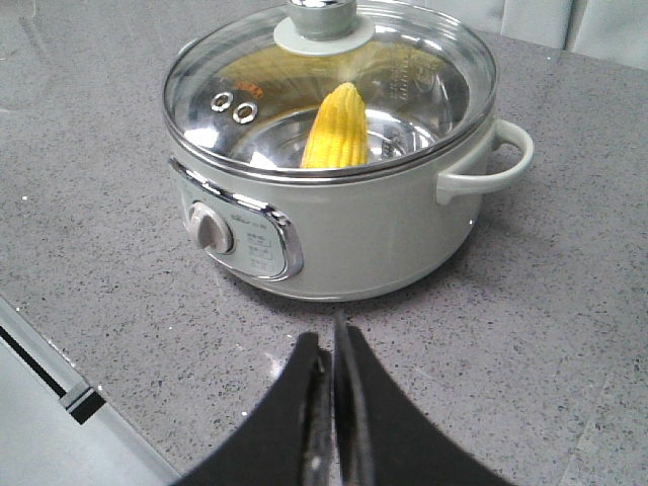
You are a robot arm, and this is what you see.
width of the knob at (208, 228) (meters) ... 0.04
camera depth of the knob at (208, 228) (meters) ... 0.33
